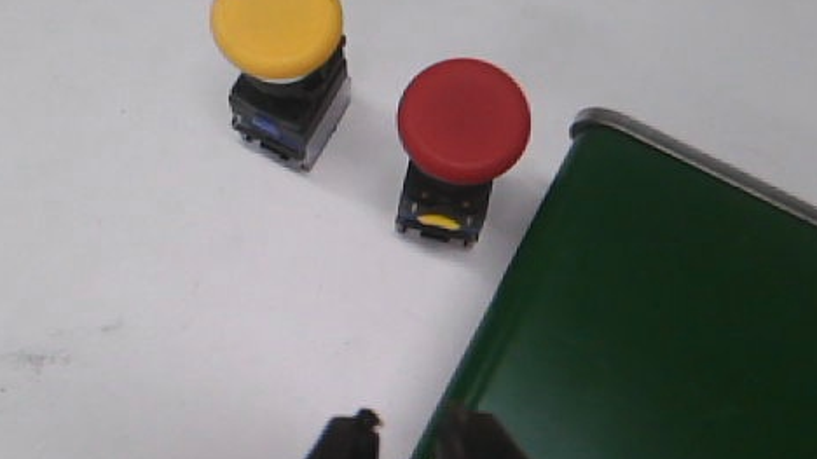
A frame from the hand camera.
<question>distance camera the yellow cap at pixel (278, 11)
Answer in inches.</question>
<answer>About 9.9 in from the camera.</answer>
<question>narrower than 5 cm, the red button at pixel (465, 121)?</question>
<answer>yes</answer>
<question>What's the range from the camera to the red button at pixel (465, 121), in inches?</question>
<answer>9.6 in, roughly.</answer>
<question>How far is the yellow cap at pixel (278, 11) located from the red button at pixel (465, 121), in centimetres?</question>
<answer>Close to 6.4 cm.</answer>
